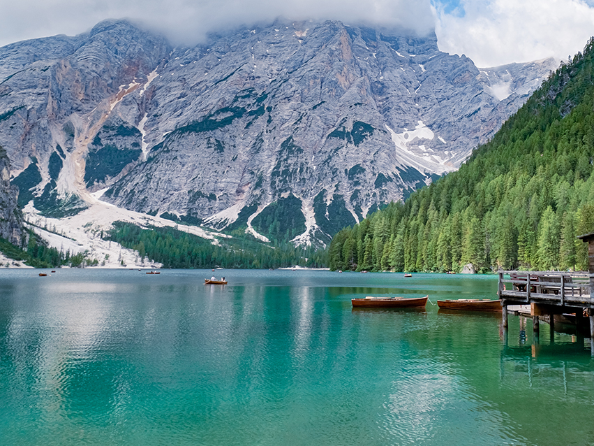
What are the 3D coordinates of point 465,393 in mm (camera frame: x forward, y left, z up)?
(22857, -8467, -8551)

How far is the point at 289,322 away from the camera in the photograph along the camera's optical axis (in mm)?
51076

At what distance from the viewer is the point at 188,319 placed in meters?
54.9

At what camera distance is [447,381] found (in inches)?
995

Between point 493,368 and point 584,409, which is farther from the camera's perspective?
point 493,368

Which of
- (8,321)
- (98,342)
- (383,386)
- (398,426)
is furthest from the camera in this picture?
(8,321)

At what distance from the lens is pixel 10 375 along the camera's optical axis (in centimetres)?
2881

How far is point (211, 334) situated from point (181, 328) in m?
5.18

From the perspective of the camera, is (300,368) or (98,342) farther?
(98,342)

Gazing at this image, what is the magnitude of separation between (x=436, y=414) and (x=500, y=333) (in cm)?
2420

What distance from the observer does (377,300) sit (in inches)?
2528

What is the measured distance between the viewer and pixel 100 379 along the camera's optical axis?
27.6m

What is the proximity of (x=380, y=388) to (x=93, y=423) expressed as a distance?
44.3 feet

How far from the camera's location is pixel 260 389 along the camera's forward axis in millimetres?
24861

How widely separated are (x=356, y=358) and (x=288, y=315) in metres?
25.6

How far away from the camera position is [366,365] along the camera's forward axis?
98.3 feet

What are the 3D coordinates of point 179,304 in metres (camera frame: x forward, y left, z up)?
(72.58, 17.59, -12.36)

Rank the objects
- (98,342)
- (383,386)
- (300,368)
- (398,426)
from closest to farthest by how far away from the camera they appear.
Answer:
(398,426)
(383,386)
(300,368)
(98,342)

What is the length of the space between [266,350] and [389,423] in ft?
58.0

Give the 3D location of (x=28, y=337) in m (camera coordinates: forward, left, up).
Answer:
(42.13, 22.90, -9.81)

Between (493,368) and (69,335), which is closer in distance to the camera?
(493,368)

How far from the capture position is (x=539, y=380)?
2481 centimetres

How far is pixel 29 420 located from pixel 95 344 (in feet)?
62.4
